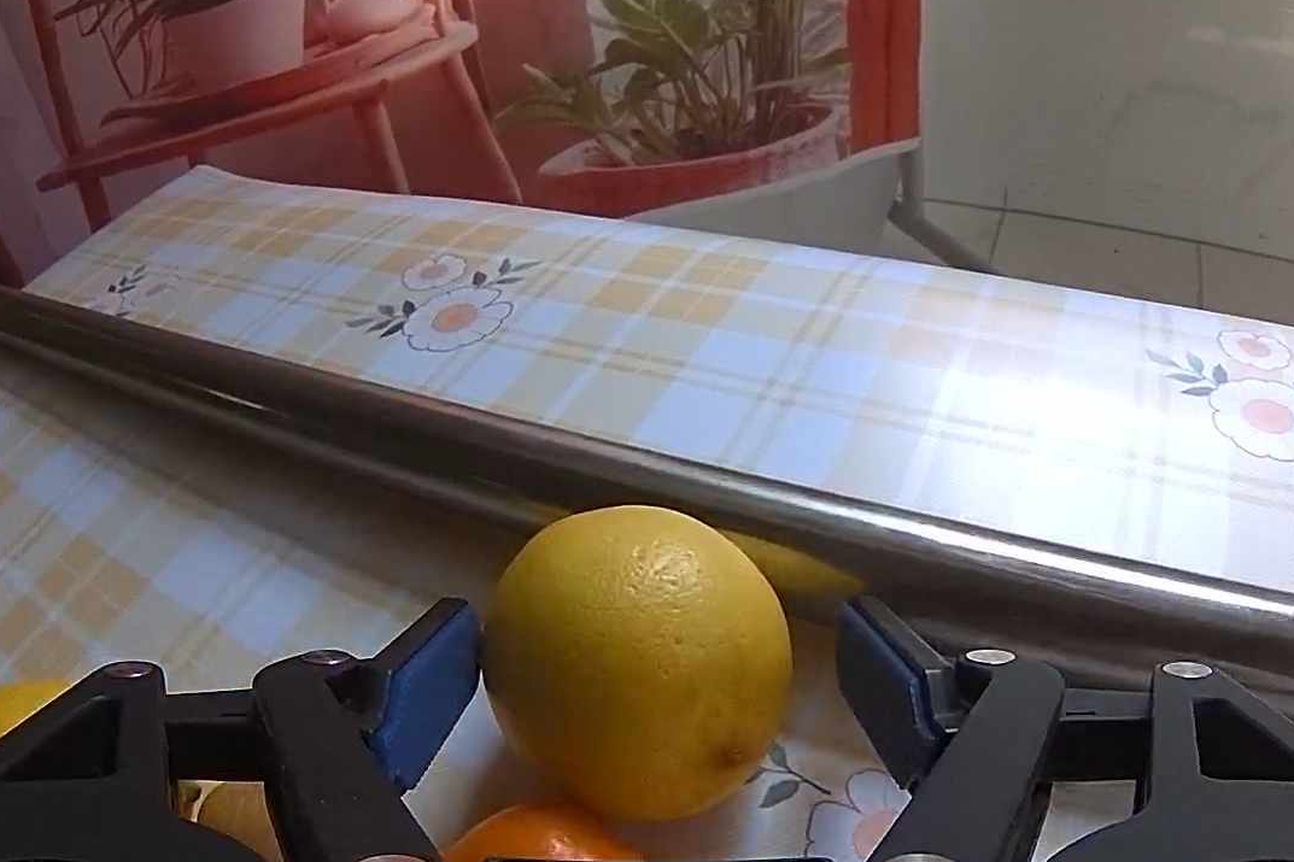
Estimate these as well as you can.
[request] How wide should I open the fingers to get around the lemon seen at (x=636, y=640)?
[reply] ~4.7 cm.
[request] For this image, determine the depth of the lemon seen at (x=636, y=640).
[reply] ~11.9 cm.
